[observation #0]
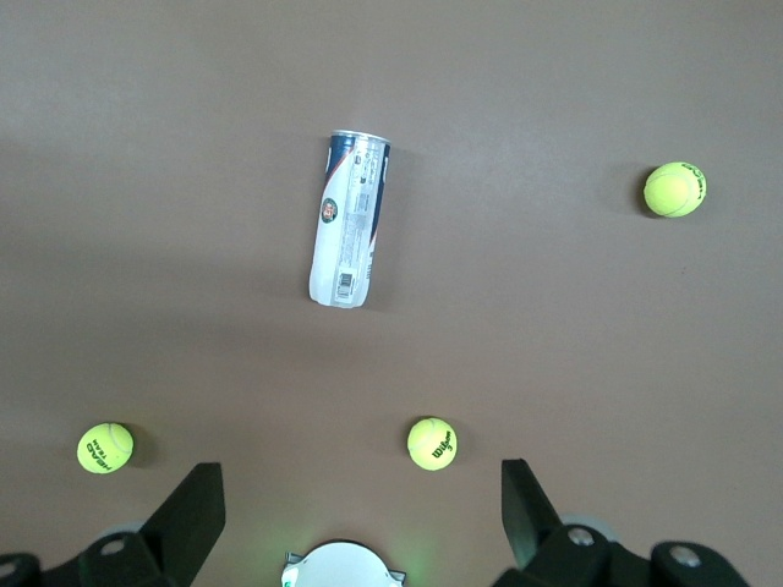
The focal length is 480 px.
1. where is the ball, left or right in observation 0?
right
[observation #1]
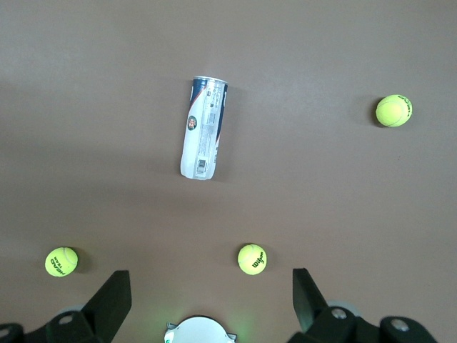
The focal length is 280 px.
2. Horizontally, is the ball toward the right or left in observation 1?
right
